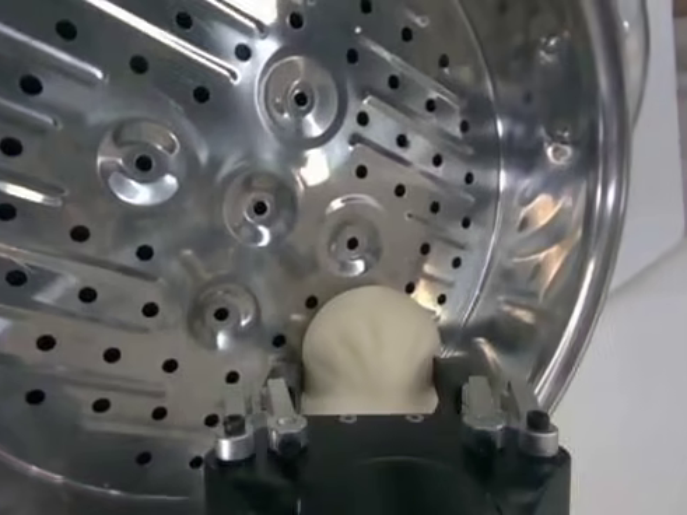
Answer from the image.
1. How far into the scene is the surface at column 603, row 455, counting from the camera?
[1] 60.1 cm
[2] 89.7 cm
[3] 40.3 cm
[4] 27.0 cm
3
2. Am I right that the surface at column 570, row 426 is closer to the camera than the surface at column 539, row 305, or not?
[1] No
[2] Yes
1
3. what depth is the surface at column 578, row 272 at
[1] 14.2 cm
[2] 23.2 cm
2
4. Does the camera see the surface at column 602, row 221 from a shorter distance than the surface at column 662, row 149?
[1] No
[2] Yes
2
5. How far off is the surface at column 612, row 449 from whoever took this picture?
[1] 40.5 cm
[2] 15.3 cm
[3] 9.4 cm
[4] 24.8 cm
1
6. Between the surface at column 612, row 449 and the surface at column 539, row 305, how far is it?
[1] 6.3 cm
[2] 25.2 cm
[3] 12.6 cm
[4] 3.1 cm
2
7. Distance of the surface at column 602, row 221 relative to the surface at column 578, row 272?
2.9 cm
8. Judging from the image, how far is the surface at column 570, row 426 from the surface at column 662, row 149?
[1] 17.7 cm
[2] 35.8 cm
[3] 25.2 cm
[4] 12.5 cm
2
